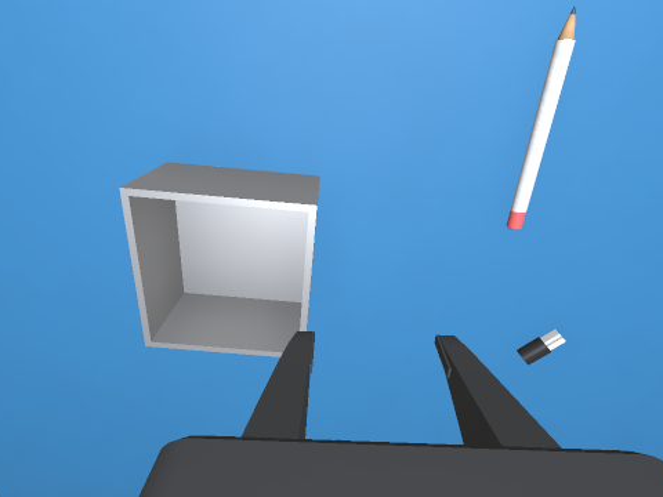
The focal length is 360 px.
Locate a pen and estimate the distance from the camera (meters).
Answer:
[543,122], 0.242 meters

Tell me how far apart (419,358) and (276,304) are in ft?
0.483

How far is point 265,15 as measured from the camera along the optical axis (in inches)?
8.78

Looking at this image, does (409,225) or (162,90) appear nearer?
(162,90)

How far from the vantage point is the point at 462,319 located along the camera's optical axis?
0.325 meters

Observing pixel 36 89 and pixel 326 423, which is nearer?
pixel 36 89

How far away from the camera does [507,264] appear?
30.1cm

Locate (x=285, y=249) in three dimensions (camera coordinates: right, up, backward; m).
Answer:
(-0.038, -0.001, -0.290)

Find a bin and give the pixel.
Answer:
(221, 256)

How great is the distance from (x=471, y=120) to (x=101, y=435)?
1.585 ft

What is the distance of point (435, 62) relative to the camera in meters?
0.235

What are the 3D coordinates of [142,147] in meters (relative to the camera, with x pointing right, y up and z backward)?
(-0.137, 0.074, -0.257)

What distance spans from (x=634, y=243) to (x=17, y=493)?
724 mm

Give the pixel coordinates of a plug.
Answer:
[540,347]

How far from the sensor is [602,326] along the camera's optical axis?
1.078 ft

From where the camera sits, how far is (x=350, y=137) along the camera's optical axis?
0.255m

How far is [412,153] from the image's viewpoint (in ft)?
0.855

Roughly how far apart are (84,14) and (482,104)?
263 millimetres

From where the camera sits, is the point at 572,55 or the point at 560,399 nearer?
the point at 572,55

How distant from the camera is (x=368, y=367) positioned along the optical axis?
35.0cm
